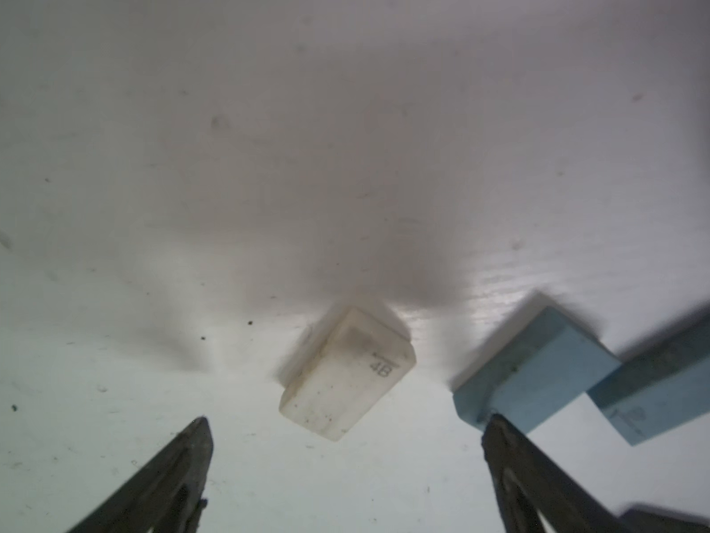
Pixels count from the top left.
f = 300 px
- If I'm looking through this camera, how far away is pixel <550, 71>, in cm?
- Pixel <550, 71> has a depth from the camera of 6.4 cm.
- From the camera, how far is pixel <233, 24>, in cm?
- The z-distance from the camera to pixel <233, 24> is 6.2 cm.
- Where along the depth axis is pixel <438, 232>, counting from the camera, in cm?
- In camera coordinates, pixel <438, 232> has a depth of 8.1 cm.
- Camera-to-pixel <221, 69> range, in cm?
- From the viewpoint of this photo, pixel <221, 69> is 6.6 cm away.
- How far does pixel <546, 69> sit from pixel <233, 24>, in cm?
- distance from pixel <233, 24> to pixel <546, 69> is roughly 6.7 cm
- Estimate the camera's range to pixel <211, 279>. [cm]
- From the look of it, pixel <211, 279> is 9.0 cm from the camera.
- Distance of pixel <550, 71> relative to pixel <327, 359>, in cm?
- Pixel <327, 359> and pixel <550, 71> sit about 8.7 cm from each other.
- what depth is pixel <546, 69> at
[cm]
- Pixel <546, 69> appears at a camera distance of 6.4 cm.
